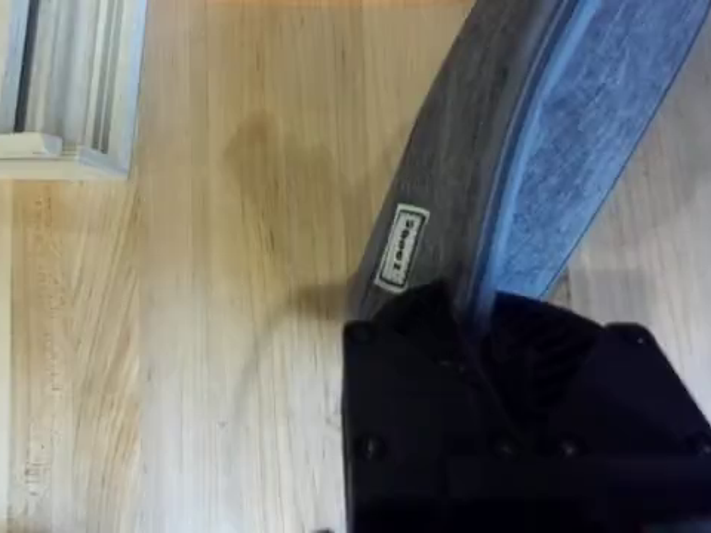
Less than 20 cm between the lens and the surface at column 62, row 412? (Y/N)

N.

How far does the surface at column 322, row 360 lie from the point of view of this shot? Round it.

28 cm.

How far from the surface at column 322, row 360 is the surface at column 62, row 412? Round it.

17 cm.

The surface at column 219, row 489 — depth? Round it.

29 cm.

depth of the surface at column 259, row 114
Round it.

30 cm.

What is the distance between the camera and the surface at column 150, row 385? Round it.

30 cm.

